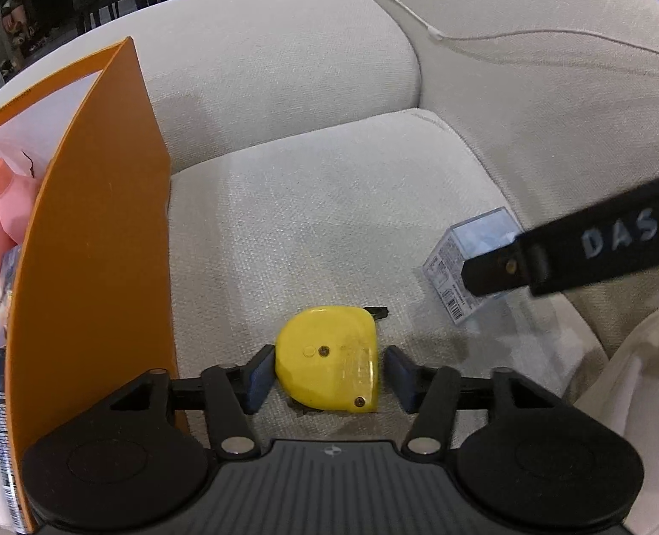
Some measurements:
Does the photo show a yellow tape measure? Answer in JSON.
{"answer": true}
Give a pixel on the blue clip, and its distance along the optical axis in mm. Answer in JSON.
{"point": null, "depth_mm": null}
Determine whether the spot at pixel (352,389) is positioned farther from the camera than the spot at pixel (257,180). Answer in JSON.
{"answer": false}
how far behind the spot at pixel (395,330), depth-wise, is the spot at pixel (401,169)? Answer in mm. Answer in JSON.
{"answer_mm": 69}
What distance separates the seat cushion @ (322,215) from the camera? Answer in mm. Answer in JSON.
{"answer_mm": 207}
